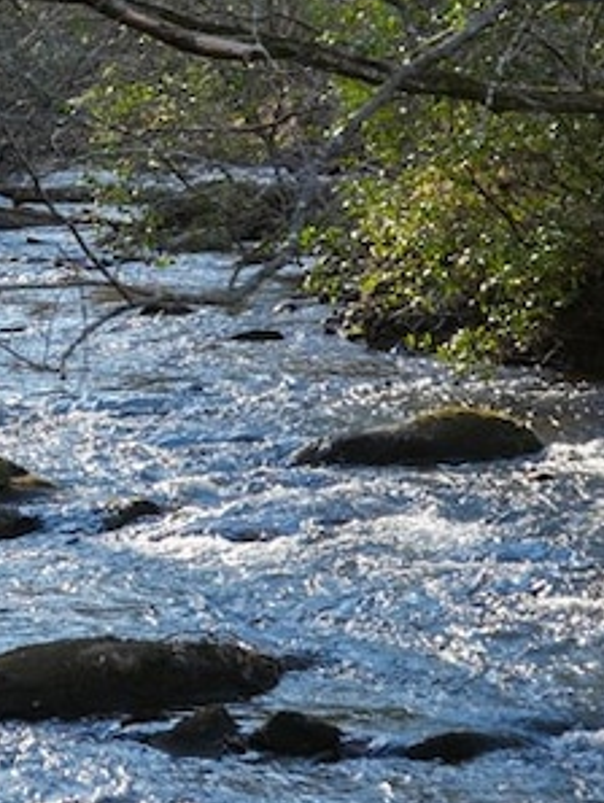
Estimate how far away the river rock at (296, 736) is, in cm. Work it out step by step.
Edges: (248, 734), (347, 745)
Physical size: about 29.8 cm
Size in pixels = sqrt((347 - 248)^2 + (745 - 734)^2) = 100 px
Focal length: about 2620 px
Depth = focal length * physical size / size in pixels = 2620 * 29.8 / 100 = 780.8 cm
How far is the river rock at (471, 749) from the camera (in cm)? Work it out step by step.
Edges: (403, 747), (524, 747)
Physical size: about 36.0 cm
Size in pixels = 524 - 403 = 121 px
Depth = focal length * physical size / size in pixels = 2620 * 36.0 / 121 = 779.5 cm
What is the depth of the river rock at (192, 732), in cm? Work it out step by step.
Edges: (149, 744), (241, 726)
Physical size: about 28.3 cm
Size in pixels = sqrt((241 - 149)^2 + (744 - 726)^2) = 94 px
Depth = focal length * physical size / size in pixels = 2620 * 28.3 / 94 = 788.8 cm
